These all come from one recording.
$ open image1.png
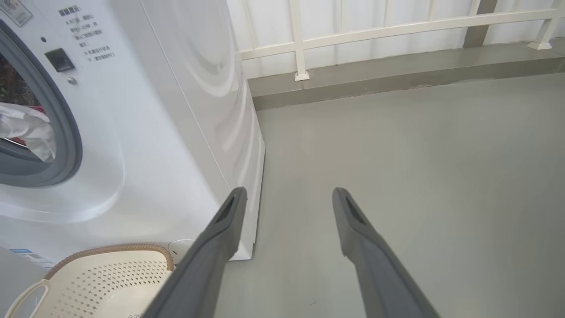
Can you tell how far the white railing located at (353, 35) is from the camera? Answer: It's roughly 39.9in from the lens.
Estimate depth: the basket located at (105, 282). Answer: Approximately 19.8in.
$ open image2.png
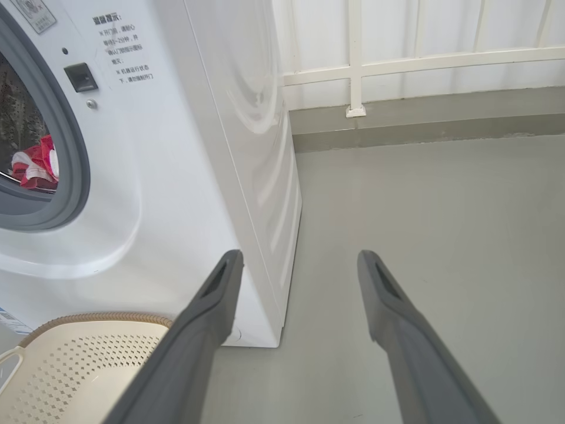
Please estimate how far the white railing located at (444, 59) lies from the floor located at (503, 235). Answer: Around 27.7in.
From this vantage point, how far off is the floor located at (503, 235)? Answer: About 25.2in from the camera.
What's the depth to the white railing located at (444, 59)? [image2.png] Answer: Close to 40.3in.
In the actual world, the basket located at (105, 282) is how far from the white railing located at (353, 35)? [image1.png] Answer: Looks like 51.2in.
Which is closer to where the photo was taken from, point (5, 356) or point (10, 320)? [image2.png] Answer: Closer: point (5, 356)
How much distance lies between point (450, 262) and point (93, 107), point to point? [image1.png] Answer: Close to 26.6in.
